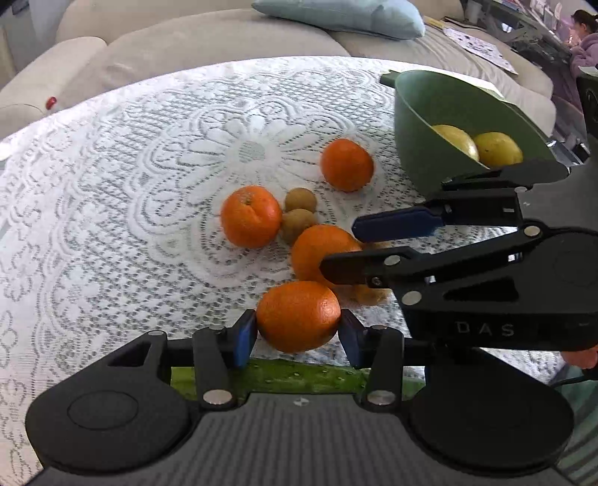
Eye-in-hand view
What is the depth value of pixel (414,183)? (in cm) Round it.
I'd say 23 centimeters.
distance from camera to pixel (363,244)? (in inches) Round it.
I'd estimate 7 inches.
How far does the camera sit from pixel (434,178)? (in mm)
About 197 millimeters from the camera.
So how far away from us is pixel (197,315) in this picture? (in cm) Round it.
It's about 17 centimeters away.
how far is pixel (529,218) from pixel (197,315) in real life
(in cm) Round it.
I'd say 19 centimeters.
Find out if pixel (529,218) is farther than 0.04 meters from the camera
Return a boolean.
True
